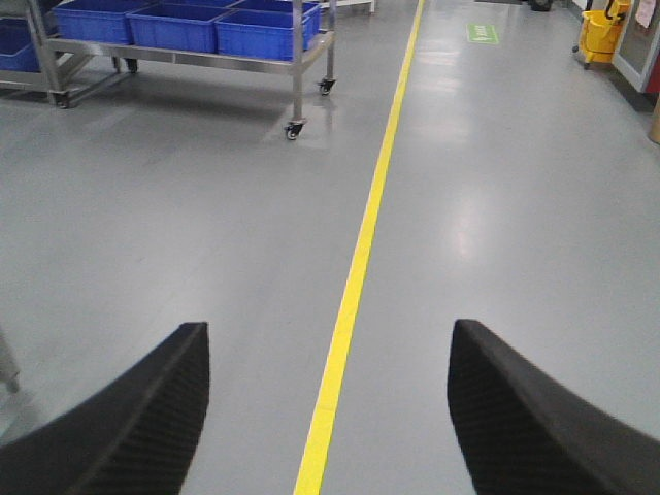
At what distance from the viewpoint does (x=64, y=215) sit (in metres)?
2.033

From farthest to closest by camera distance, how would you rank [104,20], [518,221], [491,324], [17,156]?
[104,20], [17,156], [518,221], [491,324]

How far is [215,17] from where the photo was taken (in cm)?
285.6

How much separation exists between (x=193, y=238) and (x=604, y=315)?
1433 millimetres

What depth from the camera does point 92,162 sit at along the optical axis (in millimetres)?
2417

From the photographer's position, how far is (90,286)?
66.34 inches

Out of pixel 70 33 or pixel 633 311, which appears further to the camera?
pixel 70 33

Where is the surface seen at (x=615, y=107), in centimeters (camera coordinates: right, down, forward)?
(177.1, -76.9, 319.9)

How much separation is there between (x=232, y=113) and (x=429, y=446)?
7.421 feet

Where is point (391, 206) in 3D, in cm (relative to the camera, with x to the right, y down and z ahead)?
(26.0, -10.4, 215.6)

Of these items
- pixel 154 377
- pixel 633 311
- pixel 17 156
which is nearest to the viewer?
pixel 154 377

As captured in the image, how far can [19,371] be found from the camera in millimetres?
1319

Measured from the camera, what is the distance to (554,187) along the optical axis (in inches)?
91.77

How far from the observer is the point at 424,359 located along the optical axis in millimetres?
1459

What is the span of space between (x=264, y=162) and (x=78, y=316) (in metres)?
1.170

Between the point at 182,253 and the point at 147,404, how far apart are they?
1826 mm

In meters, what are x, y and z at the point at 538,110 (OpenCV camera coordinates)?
(1.272, -0.735, 3.131)

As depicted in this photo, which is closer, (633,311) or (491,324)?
(491,324)

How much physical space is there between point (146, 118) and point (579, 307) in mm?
2375

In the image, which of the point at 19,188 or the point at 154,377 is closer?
the point at 154,377

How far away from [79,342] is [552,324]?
1.411 meters

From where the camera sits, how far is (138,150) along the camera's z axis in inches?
100.17

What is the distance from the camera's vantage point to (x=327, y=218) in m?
2.067
